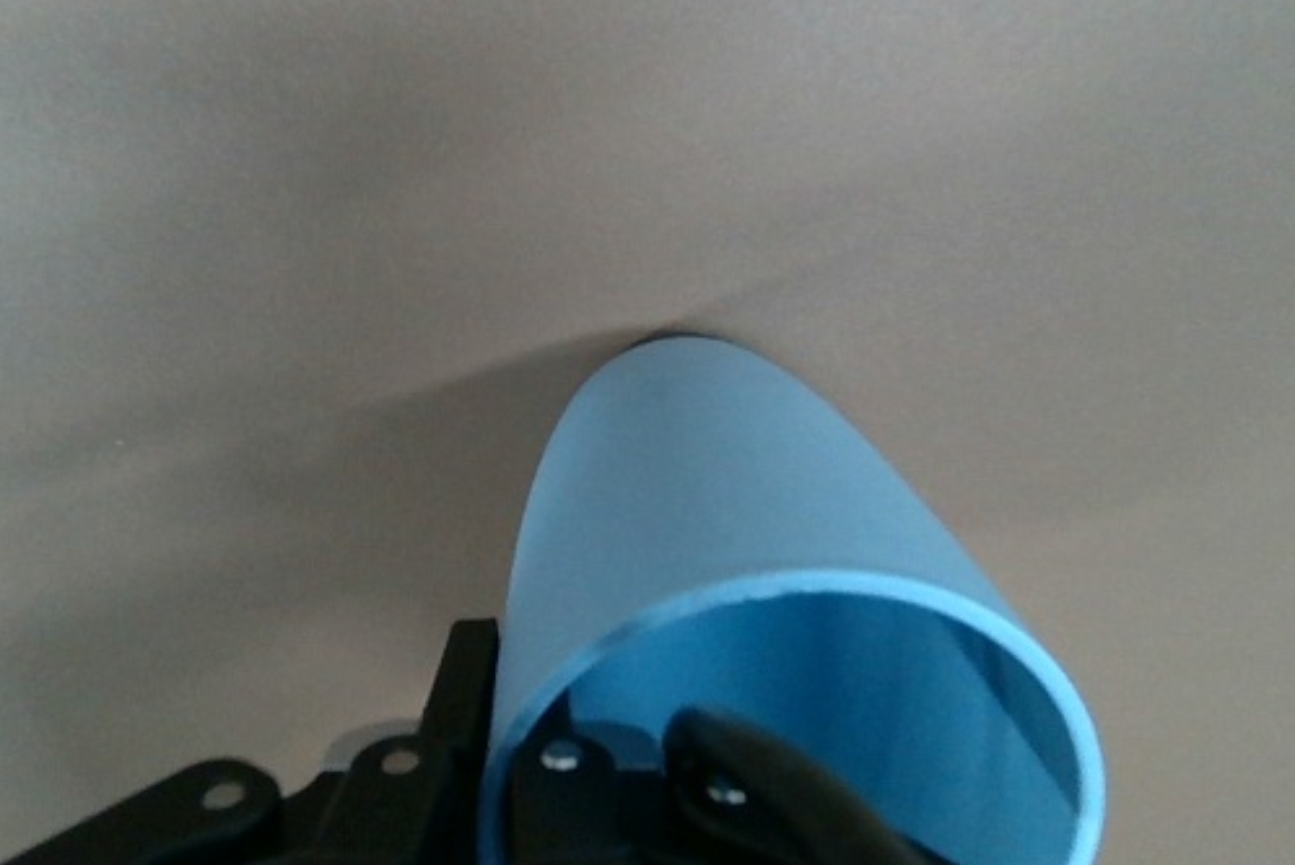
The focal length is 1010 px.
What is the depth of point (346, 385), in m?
0.212
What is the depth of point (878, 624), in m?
0.185
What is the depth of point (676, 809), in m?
0.110
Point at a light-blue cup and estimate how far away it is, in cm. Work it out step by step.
Location: (720, 551)
Edge pixels: (503, 628), (1022, 626)
Span in pixels = √((1022 - 503)² + (628 - 626)²) = 519 px
Actual span ≈ 6.6 cm
Distance = focal length · actual span / span in pixels = 1010 · 6.6 / 519 = 12.8 cm
